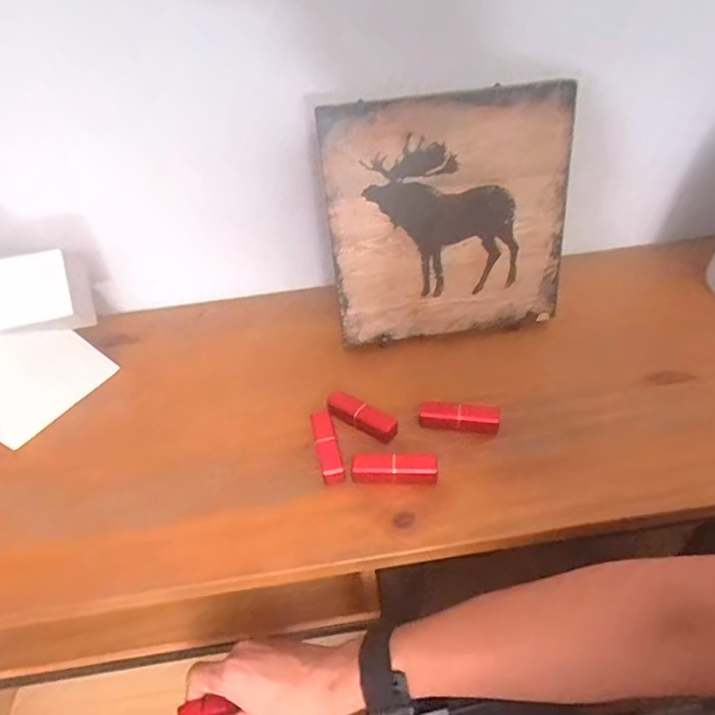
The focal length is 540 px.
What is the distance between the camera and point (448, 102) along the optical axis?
20.13 inches

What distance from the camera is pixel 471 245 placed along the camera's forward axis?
0.593m

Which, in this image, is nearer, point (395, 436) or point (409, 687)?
point (409, 687)

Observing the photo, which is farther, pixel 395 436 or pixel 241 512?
pixel 395 436

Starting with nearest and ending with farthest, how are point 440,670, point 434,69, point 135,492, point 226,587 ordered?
point 440,670
point 226,587
point 135,492
point 434,69

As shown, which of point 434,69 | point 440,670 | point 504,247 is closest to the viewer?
point 440,670

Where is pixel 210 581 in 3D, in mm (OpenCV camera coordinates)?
(-120, 183, 438)

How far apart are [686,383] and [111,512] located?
596mm

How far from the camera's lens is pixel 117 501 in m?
0.503

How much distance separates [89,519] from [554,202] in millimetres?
556

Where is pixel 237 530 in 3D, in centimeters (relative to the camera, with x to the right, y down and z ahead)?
(-10.5, 15.1, 46.8)

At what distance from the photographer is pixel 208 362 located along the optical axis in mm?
656

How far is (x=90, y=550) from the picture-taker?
462 millimetres

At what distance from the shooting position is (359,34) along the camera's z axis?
69.3 cm

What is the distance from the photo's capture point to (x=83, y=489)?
20.20 inches

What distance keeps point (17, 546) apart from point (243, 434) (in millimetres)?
218

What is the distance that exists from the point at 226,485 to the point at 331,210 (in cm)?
29.6

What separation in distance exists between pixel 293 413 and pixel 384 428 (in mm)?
113

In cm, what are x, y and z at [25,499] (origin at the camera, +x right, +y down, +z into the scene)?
(-31.2, 13.4, 50.5)

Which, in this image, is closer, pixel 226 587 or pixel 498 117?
pixel 226 587

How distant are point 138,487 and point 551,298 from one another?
1.628 ft

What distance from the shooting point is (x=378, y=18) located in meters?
0.649

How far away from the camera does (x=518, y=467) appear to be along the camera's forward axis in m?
0.501
